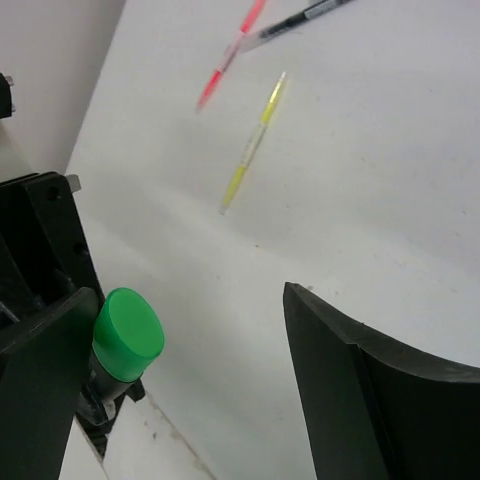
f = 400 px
The along-axis distance from the fingertips to the yellow highlighter located at 256,137 works out to 26.3 cm.
The left/right displacement of the yellow highlighter located at 256,137 relative to the tool tip is 6.1 cm to the right.
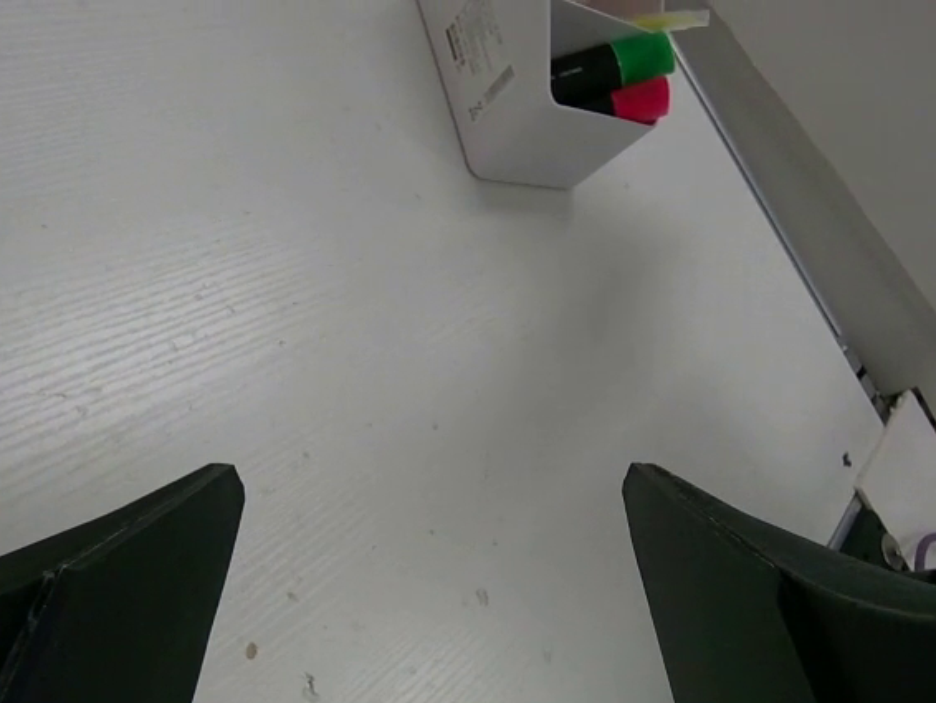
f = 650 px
The along-axis distance from the fingertips to the pale white compartmented box located at 493,45 works out to 29.4 cm.
The left/right displacement of the pale white compartmented box located at 493,45 relative to the tool tip is 2.7 cm to the right.
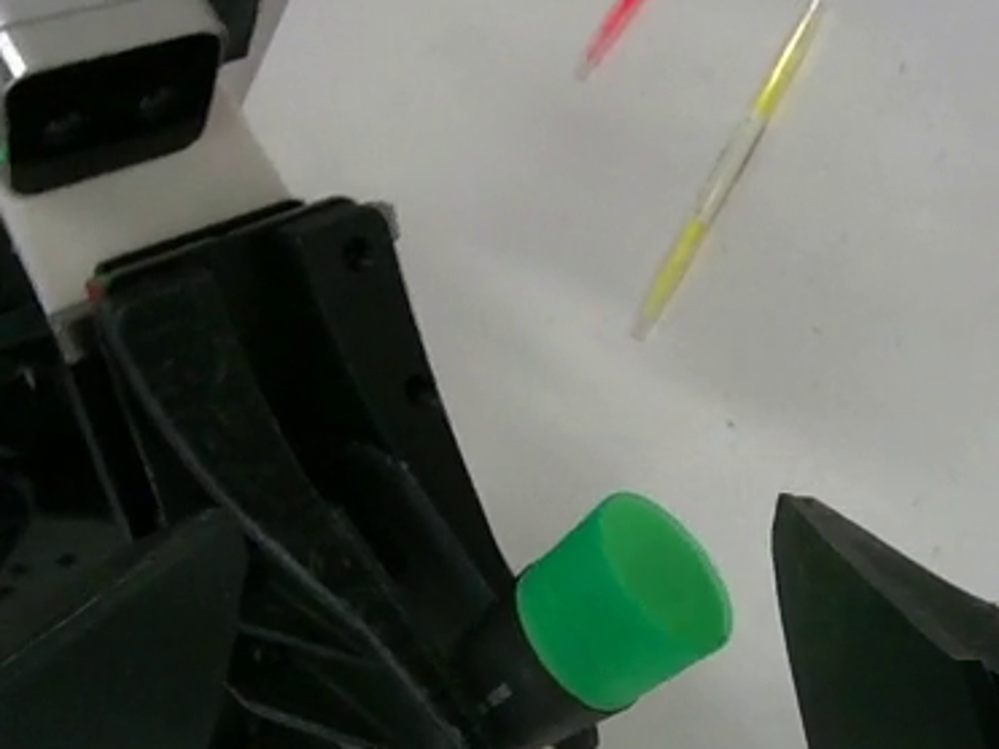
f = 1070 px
The along-axis distance from the fingertips to the yellow highlighter located at 749,130 works out to 28.0 cm.
The left/right displacement of the yellow highlighter located at 749,130 relative to the tool tip is 9.1 cm to the right.
